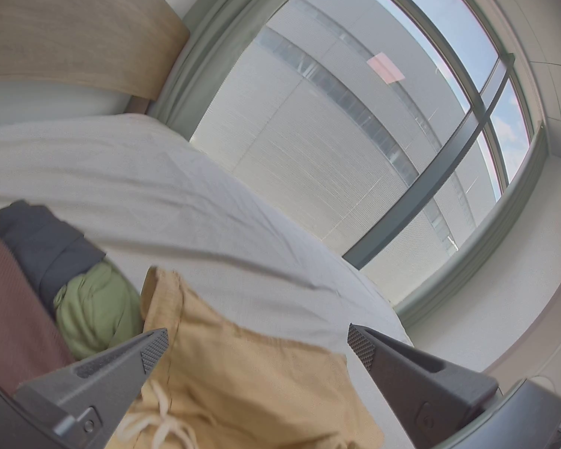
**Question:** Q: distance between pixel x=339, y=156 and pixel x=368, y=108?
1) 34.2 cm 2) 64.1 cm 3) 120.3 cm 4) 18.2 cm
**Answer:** 1

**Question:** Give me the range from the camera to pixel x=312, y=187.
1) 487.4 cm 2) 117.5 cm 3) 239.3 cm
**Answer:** 2

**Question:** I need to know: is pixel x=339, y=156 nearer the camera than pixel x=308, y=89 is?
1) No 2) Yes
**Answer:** 1

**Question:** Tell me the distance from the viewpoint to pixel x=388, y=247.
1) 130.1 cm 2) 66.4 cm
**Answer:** 1

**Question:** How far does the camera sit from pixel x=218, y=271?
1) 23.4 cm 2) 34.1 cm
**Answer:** 2

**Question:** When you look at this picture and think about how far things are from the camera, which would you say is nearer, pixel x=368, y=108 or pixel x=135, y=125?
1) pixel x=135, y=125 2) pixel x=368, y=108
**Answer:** 1

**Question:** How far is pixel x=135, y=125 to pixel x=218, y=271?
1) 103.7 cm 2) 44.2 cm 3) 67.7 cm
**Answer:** 3

